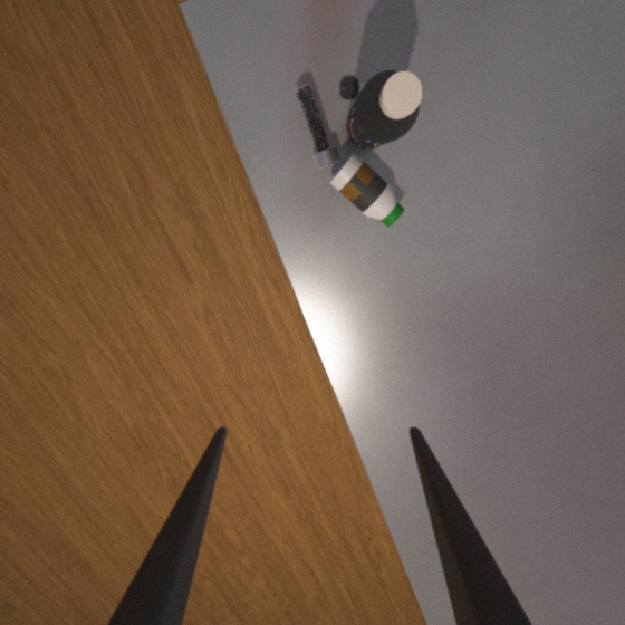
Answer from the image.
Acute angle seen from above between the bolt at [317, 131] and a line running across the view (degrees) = 69
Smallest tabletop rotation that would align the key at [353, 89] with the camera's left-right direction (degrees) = 3
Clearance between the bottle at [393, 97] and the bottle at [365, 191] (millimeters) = 9
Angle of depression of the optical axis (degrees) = 68
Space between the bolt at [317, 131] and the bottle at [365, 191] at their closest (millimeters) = 7
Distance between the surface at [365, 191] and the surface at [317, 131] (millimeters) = 91
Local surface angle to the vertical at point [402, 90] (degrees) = 90
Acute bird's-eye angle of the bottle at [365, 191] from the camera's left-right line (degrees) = 40
